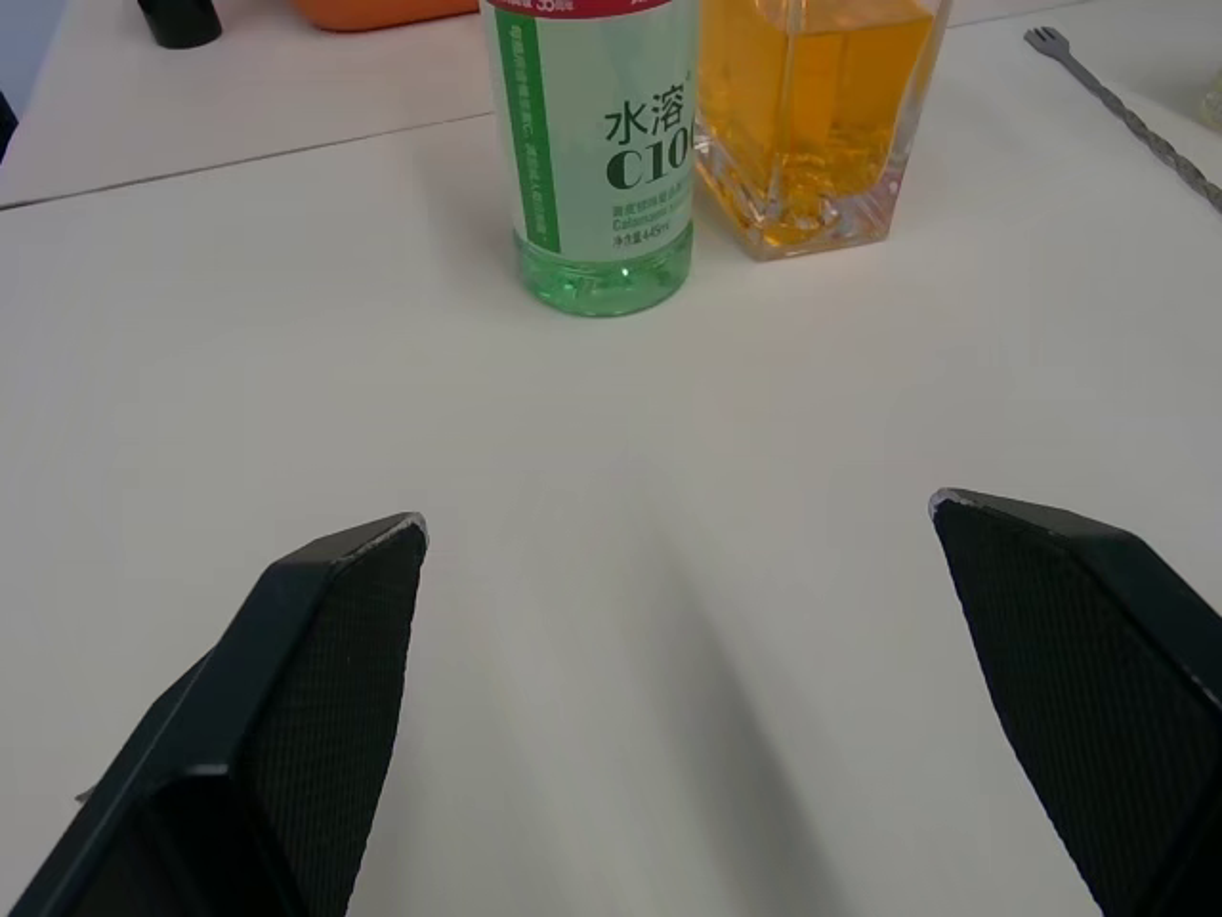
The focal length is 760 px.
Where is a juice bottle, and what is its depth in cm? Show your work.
Position in the image: (594, 153)
Opposite edges: (510, 158), (692, 158)
Apparent size = 692 − 510 = 182 px
Actual size ≈ 5.3 cm
Distance from the camera = focal length × actual size ÷ apparent size = 760 × 5.3 ÷ 182 = 22.1 cm
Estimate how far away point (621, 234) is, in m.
0.227
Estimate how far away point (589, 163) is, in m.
0.210
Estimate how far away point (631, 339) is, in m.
0.247
